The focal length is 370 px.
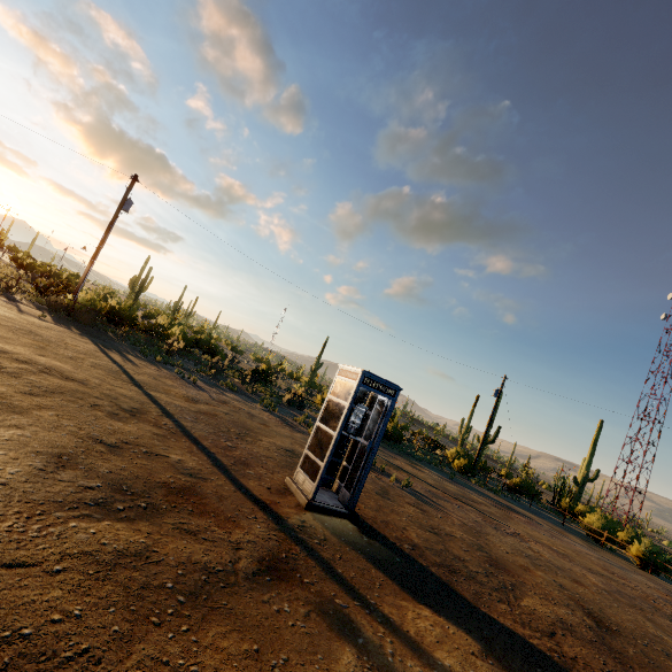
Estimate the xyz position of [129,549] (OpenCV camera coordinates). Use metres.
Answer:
(-1.96, 2.04, 3.41)

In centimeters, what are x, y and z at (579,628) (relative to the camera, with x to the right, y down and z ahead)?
(424, 514, 636)

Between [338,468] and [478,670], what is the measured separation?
437 centimetres

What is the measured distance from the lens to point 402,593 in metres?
4.95

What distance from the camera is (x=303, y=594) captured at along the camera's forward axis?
394 cm

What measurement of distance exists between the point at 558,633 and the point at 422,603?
2.79 m

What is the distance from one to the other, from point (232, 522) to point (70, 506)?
6.33 ft

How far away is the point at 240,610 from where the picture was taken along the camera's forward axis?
328 centimetres

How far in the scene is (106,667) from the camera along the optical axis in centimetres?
223

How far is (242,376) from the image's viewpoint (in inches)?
874

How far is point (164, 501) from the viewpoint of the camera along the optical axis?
4667mm

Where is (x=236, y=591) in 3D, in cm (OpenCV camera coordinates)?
(-98, 251, 352)

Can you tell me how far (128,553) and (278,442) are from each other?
309 inches

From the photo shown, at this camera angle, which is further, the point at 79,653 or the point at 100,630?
the point at 100,630

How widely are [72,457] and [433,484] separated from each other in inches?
597

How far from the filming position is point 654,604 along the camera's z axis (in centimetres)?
1074

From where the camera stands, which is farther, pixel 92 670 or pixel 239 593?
pixel 239 593

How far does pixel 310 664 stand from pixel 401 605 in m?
2.00

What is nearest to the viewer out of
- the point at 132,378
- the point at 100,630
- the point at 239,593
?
the point at 100,630

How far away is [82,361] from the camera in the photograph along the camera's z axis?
33.6 ft

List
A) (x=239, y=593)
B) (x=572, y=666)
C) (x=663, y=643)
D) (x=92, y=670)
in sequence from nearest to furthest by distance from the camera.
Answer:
(x=92, y=670) < (x=239, y=593) < (x=572, y=666) < (x=663, y=643)

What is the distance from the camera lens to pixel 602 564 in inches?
546
